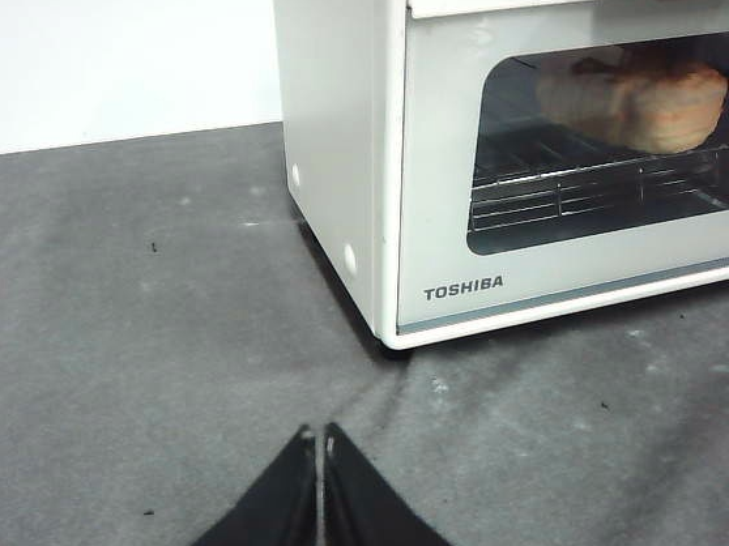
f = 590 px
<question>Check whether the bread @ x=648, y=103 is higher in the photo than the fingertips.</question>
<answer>Yes.</answer>
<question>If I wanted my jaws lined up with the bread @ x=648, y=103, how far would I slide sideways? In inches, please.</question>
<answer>The lateral move that lines the hand up with the bread @ x=648, y=103 is 6.6in right.</answer>
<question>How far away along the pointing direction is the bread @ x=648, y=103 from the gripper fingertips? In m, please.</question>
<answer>Counting only the direction the gripper points, the bread @ x=648, y=103 is ahead of the jaw tips by 0.205m.</answer>
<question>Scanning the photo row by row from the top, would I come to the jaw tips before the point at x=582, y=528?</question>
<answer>Yes.</answer>
